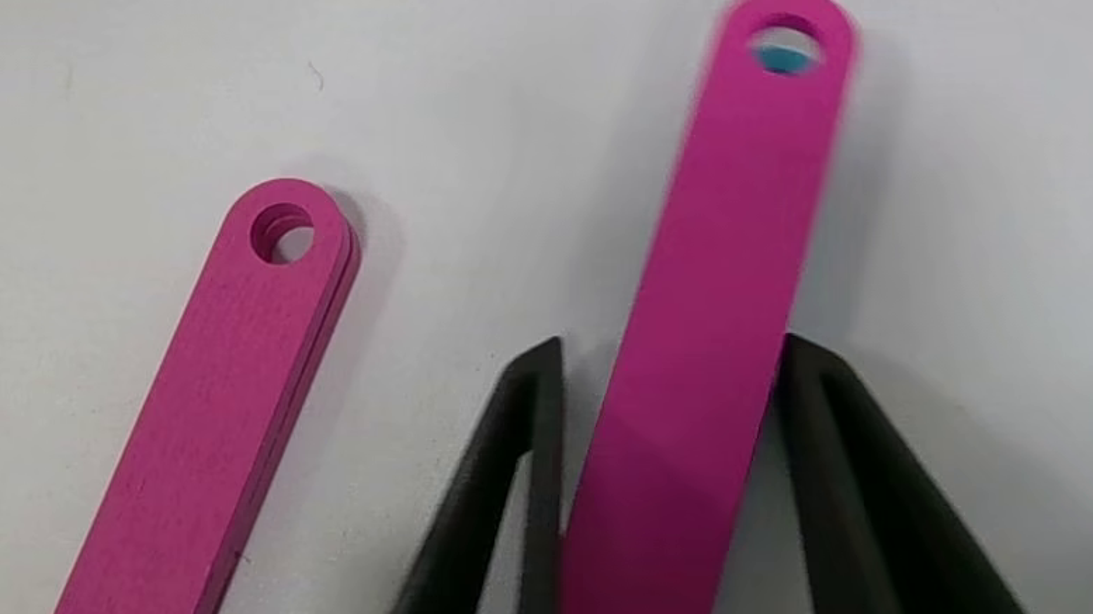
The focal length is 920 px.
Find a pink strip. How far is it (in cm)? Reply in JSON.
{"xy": [700, 364], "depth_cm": 11.2}
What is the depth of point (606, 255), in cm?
12.8
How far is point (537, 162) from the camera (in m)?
0.13
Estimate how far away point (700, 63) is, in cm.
13.3
